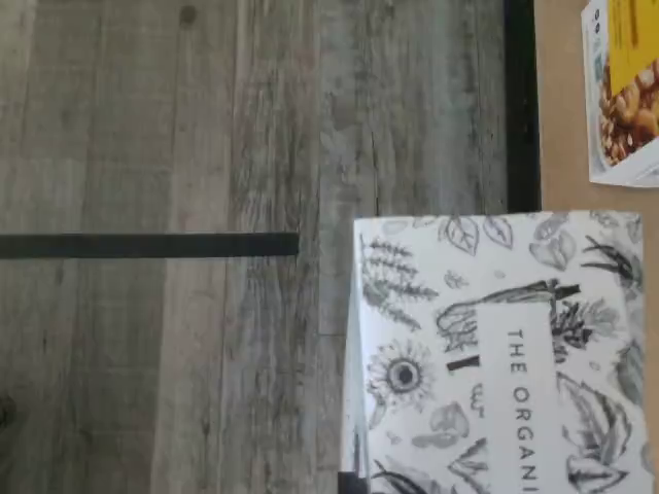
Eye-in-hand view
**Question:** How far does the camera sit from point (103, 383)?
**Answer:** 46.3 cm

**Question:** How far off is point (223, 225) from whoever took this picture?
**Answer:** 49.1 cm

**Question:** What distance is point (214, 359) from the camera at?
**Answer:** 47.0 cm

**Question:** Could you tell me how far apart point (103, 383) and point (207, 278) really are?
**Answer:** 10.7 cm

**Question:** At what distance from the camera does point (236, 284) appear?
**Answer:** 48.2 cm

